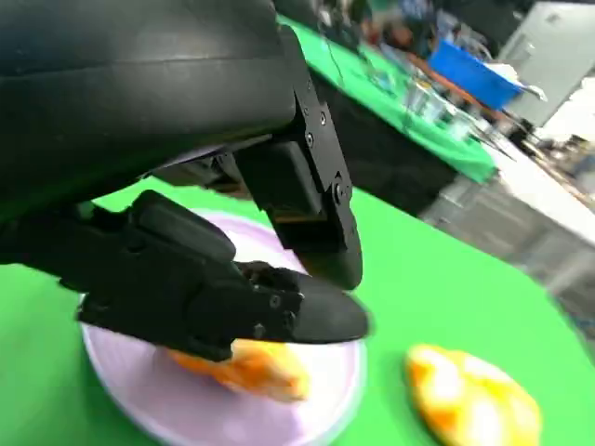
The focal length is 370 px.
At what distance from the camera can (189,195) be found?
1.198 feet

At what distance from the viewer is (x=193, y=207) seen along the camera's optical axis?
13.92 inches

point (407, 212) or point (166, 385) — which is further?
point (407, 212)

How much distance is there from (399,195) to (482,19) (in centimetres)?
182.7

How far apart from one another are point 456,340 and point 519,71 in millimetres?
1197

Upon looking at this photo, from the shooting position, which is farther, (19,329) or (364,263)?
(364,263)

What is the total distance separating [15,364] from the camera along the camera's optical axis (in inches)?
7.33

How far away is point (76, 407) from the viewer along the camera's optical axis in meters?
0.185

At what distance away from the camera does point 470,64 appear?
896 mm

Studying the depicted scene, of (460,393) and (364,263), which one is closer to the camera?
(460,393)

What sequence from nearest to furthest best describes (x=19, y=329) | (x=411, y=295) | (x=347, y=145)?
1. (x=19, y=329)
2. (x=411, y=295)
3. (x=347, y=145)

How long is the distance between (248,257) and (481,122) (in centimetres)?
88.2

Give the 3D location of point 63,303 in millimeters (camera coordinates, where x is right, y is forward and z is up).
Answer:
(-147, 224, -49)

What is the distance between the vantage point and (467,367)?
30.0 centimetres

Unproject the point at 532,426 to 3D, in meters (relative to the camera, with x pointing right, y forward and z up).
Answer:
(0.174, 0.274, -0.154)

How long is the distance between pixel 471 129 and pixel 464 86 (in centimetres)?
11.1

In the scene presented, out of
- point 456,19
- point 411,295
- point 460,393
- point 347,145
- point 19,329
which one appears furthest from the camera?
point 456,19

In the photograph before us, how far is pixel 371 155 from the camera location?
0.897m

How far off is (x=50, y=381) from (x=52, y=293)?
0.059m

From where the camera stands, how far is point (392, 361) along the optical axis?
32.0cm

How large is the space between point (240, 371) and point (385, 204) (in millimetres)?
445

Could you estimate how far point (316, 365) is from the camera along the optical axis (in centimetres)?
26.9

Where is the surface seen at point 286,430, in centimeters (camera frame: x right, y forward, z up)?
(-0.9, 21.4, -12.2)
